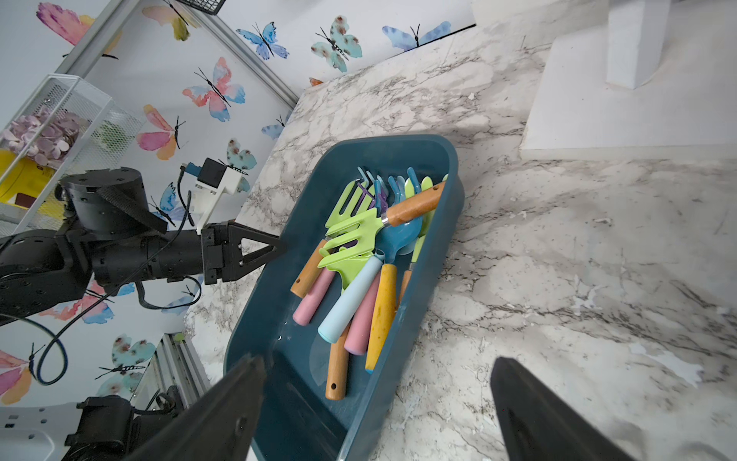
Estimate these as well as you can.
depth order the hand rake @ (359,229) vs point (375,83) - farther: Point (375,83)
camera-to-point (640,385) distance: 17.2 cm
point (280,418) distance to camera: 30.2 cm
